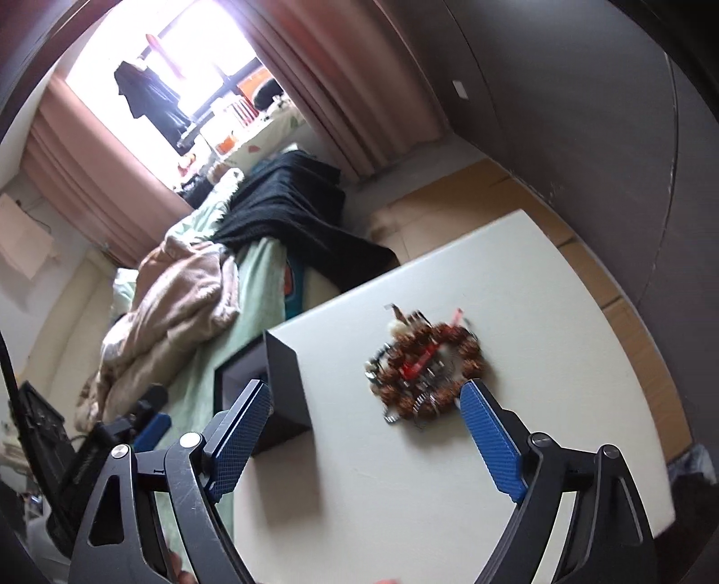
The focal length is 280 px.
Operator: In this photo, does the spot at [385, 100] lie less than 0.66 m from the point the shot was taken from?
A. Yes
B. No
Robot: B. No
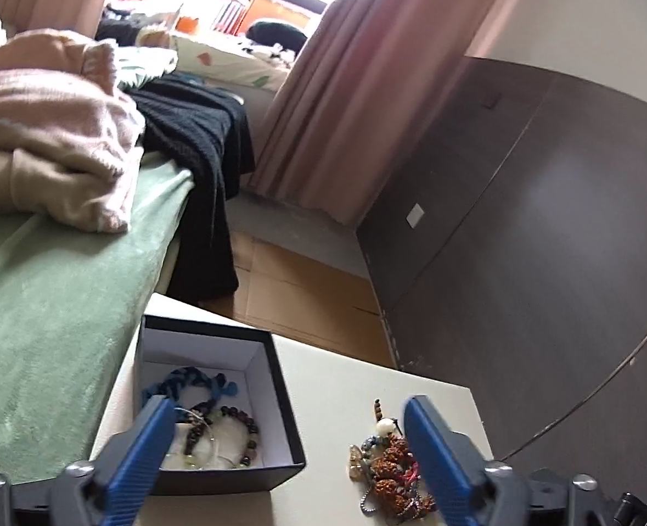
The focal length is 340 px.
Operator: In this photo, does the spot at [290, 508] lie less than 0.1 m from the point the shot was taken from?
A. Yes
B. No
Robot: B. No
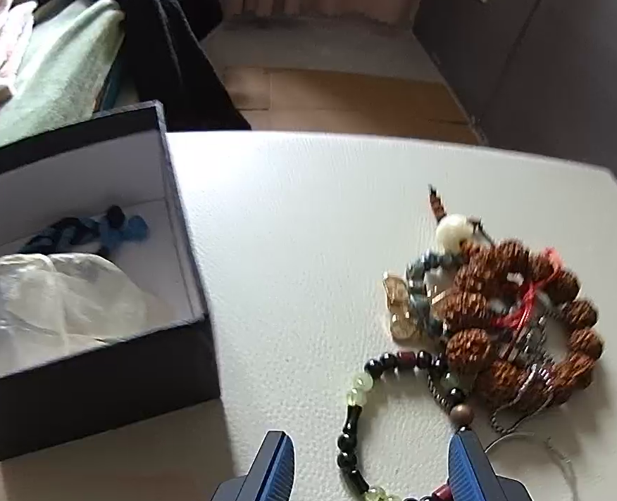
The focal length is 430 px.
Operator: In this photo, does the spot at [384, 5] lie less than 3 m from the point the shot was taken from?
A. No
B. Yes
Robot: B. Yes
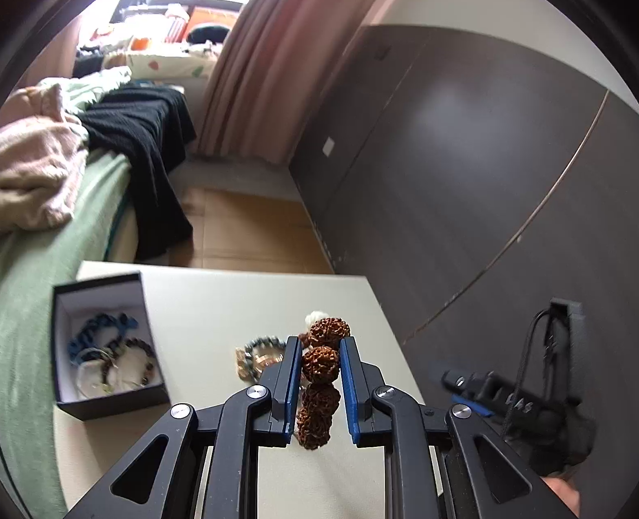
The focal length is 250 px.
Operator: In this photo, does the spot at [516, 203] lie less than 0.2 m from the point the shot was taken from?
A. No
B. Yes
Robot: A. No
